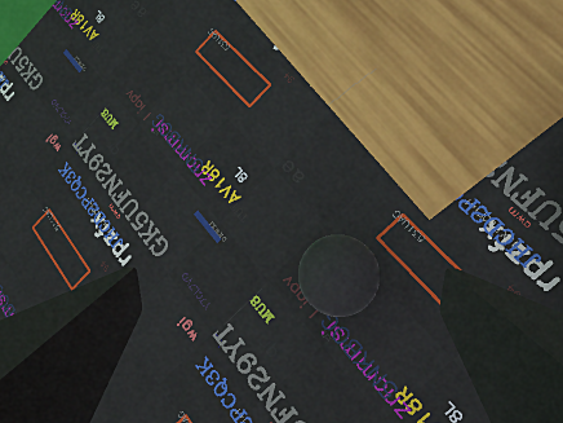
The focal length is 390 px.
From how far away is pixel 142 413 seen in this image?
0.23 metres

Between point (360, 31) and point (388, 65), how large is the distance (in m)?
0.03

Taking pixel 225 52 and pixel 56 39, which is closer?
pixel 225 52

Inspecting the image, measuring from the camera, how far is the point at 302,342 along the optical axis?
211 millimetres

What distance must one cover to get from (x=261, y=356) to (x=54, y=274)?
0.15m

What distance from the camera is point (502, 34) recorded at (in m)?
0.20

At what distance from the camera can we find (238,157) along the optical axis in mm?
238

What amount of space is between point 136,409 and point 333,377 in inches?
4.85

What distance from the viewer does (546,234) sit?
0.605 feet

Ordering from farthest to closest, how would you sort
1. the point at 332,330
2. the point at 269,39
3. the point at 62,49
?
the point at 62,49 > the point at 269,39 > the point at 332,330

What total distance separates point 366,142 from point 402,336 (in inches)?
4.11

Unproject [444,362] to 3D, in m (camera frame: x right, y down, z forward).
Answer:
(0.081, 0.074, 0.190)

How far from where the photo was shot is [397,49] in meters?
0.22

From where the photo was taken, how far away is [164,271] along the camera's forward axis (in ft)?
0.80

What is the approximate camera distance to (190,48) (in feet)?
0.85

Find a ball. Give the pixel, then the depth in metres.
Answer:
(338, 276), 0.171 metres

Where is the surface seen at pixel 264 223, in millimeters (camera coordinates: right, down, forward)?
(-10, 7, 227)

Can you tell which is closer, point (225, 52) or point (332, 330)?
point (332, 330)
